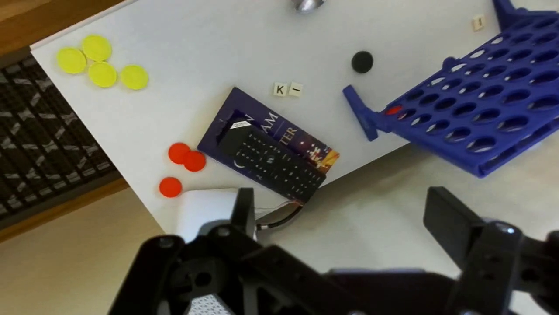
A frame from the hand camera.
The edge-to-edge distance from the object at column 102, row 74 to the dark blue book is 0.131 m.
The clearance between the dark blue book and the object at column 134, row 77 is 0.097 m.
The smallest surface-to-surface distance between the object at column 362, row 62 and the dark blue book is 0.116 m.
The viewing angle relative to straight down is 23°.
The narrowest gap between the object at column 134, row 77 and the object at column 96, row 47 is 0.021 m.
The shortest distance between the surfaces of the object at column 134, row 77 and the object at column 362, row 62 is 0.288 m.
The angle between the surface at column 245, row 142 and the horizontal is 6°.
